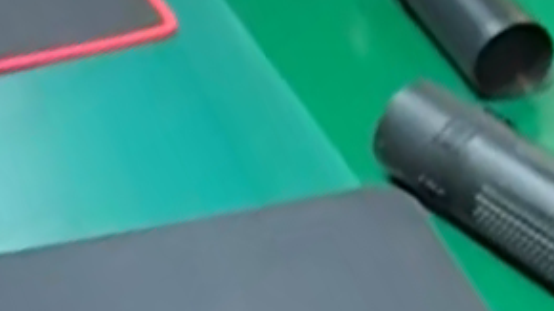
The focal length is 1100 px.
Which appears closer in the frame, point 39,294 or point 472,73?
point 39,294

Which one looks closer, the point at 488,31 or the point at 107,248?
the point at 107,248

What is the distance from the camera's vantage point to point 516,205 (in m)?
0.55

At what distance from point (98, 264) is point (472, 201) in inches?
7.68

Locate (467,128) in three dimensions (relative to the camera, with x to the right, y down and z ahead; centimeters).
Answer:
(10.1, -1.4, 58.3)

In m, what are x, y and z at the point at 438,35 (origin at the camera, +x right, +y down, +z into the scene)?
(0.113, -0.084, 0.762)

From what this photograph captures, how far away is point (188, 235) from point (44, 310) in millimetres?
79

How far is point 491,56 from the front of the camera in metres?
0.71

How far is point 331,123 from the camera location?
5.079ft

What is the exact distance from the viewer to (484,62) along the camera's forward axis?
711 millimetres

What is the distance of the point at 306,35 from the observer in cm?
146.9

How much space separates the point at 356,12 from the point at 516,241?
0.94 metres

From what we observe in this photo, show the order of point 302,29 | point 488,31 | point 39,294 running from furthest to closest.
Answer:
point 302,29
point 488,31
point 39,294

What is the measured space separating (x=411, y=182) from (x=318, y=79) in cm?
92.1

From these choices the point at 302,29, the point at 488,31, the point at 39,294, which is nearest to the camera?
the point at 39,294

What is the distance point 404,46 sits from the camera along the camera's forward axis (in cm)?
152.4

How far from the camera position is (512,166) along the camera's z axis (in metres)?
0.56

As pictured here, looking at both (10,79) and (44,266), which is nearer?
(44,266)

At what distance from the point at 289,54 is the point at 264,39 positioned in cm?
4.3

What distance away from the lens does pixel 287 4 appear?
1.45 metres

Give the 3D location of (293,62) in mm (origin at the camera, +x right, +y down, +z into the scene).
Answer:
(22, -128, 1492)

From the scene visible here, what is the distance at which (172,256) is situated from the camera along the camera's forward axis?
546 millimetres
